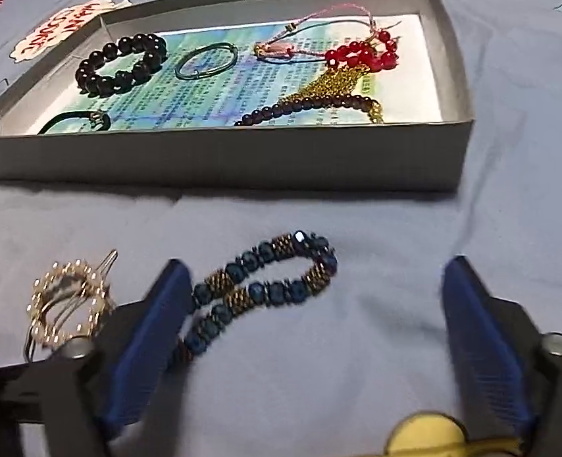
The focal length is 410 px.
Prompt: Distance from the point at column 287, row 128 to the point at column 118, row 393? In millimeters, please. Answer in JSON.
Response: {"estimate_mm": 109}

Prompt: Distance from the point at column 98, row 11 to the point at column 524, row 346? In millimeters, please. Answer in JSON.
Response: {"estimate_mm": 524}

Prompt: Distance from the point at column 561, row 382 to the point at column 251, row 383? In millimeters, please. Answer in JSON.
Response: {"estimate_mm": 90}

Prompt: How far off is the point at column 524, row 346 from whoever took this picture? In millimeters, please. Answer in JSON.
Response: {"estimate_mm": 71}

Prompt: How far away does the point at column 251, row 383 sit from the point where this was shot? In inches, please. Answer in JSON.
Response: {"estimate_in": 4.8}

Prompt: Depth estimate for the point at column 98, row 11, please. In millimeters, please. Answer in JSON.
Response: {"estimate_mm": 410}

